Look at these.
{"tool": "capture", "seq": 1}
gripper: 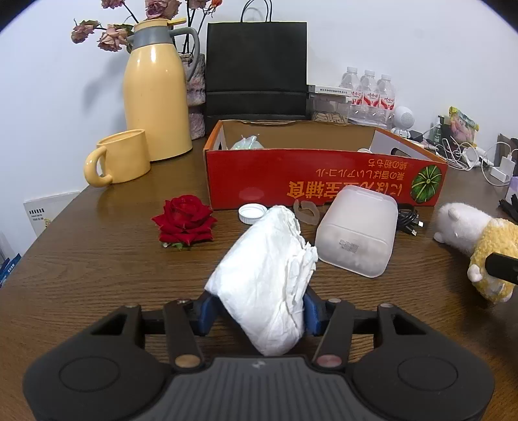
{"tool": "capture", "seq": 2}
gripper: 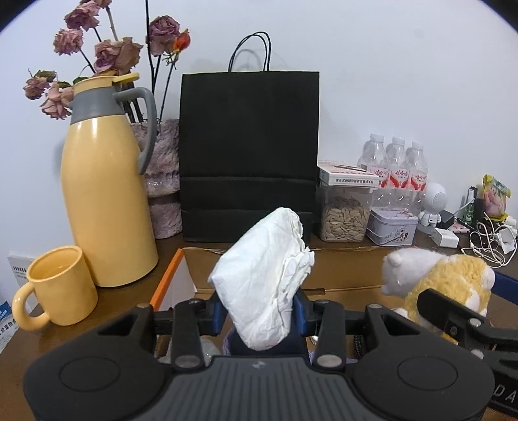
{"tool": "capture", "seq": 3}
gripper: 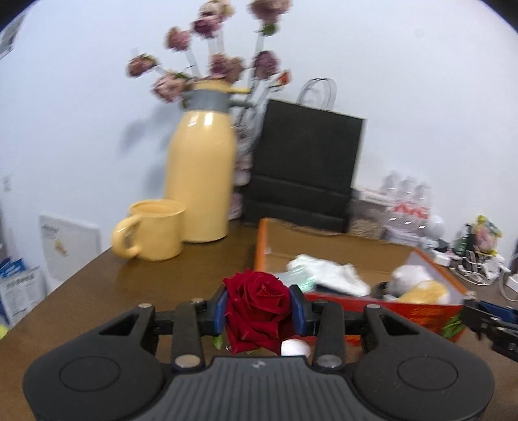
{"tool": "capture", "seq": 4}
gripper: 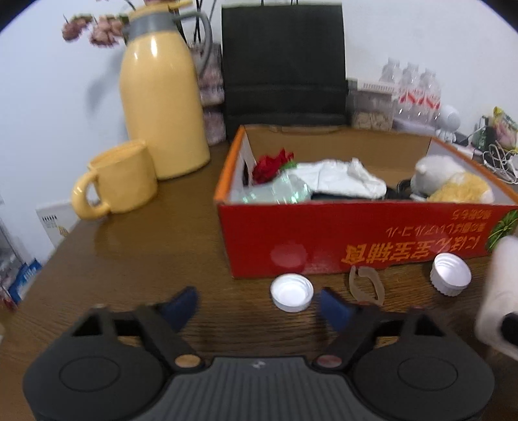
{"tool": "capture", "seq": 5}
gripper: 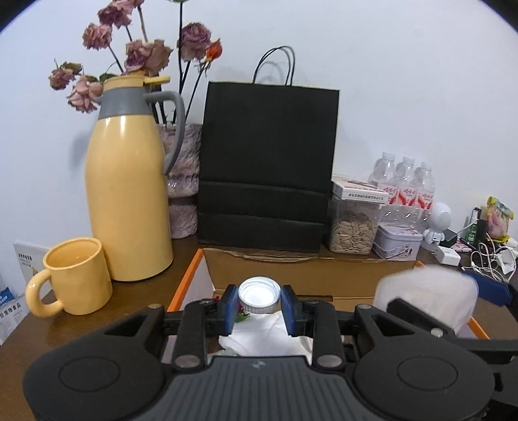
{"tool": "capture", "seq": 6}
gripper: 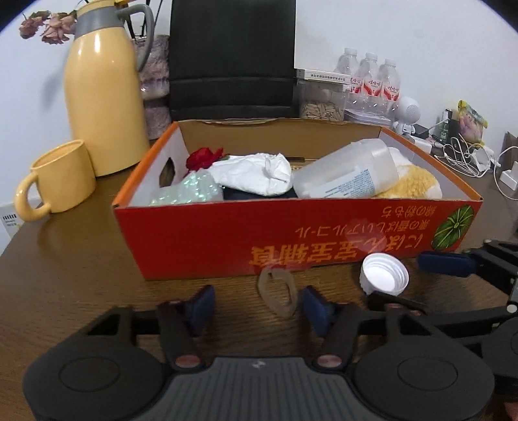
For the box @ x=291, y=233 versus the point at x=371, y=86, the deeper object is the point at x=371, y=86.
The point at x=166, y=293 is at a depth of 7 in.
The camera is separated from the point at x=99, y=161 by 12 in.
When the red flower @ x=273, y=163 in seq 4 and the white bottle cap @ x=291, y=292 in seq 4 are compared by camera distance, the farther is the red flower.
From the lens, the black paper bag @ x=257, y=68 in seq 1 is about 19 in away.
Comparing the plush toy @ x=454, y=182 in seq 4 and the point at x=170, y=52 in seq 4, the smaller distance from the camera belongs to the plush toy @ x=454, y=182 in seq 4.
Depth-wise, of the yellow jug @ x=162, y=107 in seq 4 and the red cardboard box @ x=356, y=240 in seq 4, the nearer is the red cardboard box.
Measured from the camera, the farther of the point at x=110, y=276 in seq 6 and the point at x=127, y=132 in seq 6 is the point at x=127, y=132 in seq 6.
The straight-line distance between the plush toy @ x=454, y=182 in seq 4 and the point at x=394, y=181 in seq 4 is 6 in.
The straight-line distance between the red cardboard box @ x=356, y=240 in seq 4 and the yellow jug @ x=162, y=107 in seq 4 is 13 in.
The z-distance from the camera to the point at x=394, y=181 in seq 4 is 13 in.
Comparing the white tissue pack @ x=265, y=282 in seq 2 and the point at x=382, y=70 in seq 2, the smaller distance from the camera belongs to the white tissue pack @ x=265, y=282 in seq 2.
